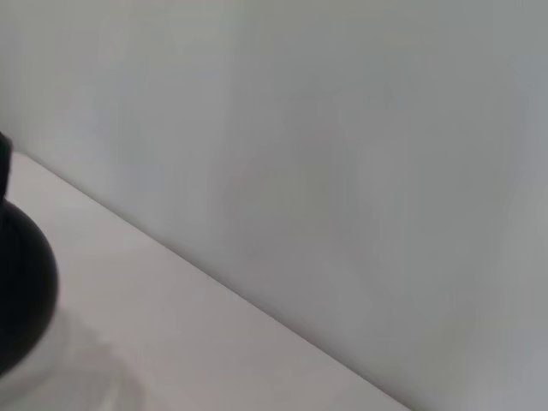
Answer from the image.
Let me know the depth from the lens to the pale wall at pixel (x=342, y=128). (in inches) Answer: Approx. 14.9 inches
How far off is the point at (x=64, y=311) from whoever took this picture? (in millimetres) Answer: Approx. 441 millimetres
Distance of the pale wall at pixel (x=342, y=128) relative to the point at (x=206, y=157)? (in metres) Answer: Approx. 0.160 metres
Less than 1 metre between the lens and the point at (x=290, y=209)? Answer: Yes
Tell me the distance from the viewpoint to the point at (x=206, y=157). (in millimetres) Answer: Approx. 490 millimetres
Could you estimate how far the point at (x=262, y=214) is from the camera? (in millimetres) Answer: Approx. 457 millimetres
